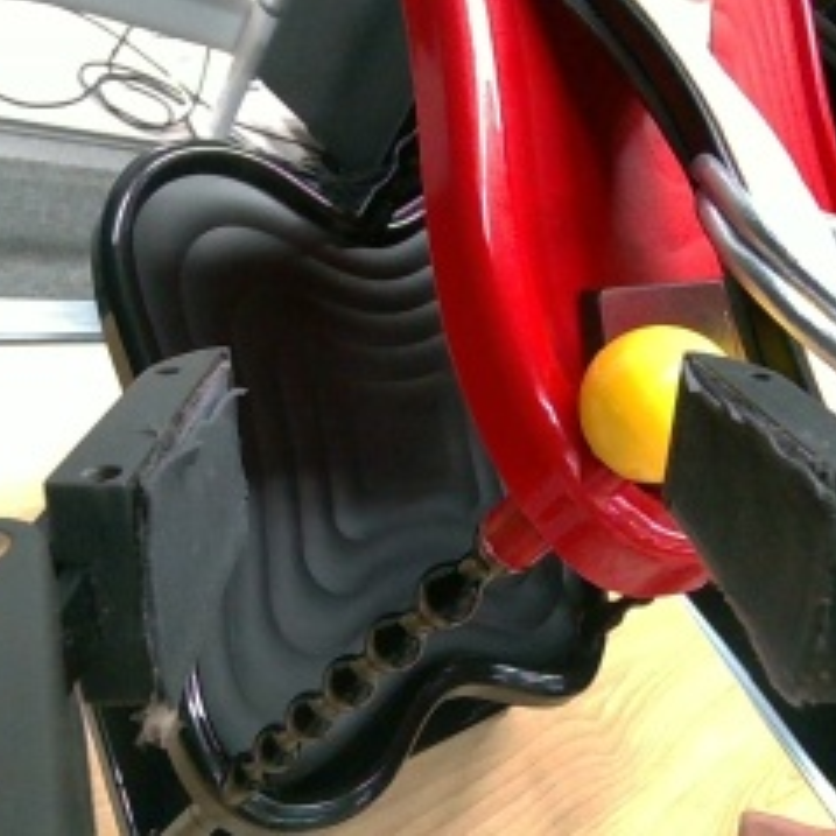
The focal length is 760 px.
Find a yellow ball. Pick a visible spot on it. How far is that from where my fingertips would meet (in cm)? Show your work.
Where the fingertips would meet: at (442, 383), depth ≈ 10.8 cm
Yellow ball: at (634, 376), depth ≈ 14.8 cm
Ahead = object depth - fingertip depth = 14.8 - 10.8 = 4.0 cm
Right of the fingertips ≈ 3.9 cm
Down from the fingertips ≈ -0.3 cm
Total distance = sqrt(ahead^2 + right^2 + down^2) = sqrt(4.0^2 + 3.9^2 + (-0.3)^2) = 5.6 cm
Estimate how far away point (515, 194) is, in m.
0.17
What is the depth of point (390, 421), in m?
0.40
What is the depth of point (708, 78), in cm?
17.6
